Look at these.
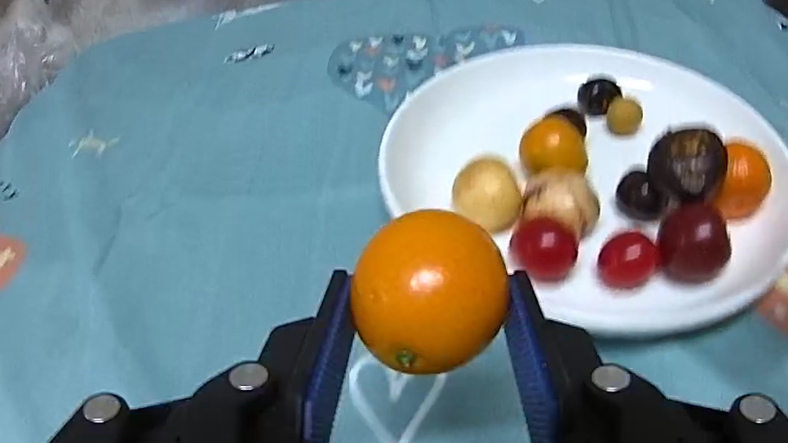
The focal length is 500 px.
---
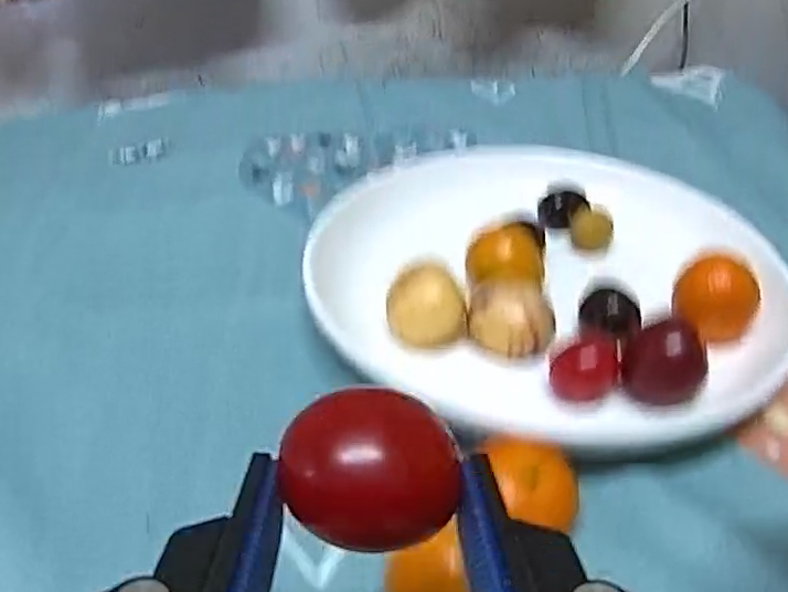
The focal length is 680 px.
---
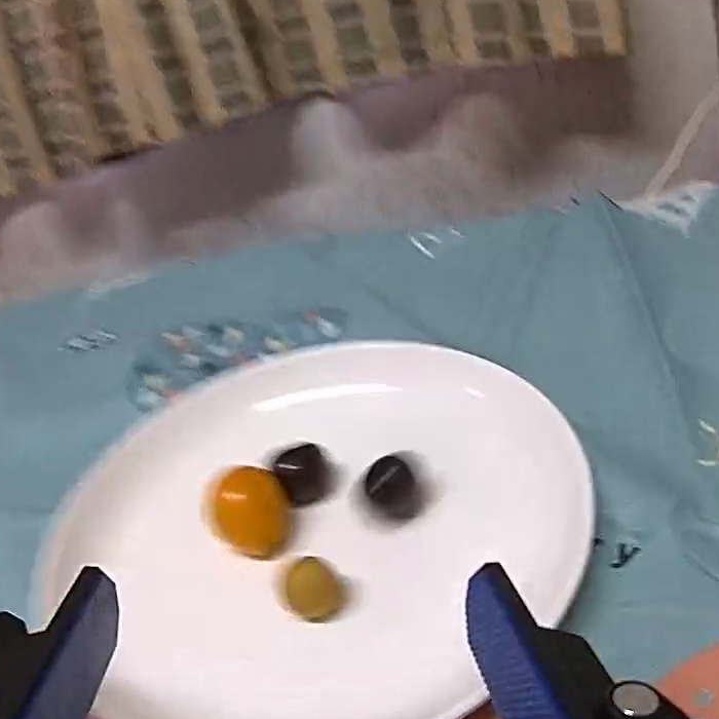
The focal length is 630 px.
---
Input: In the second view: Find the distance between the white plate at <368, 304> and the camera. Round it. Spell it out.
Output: thirty-four centimetres
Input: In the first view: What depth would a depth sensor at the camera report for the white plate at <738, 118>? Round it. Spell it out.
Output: thirty centimetres
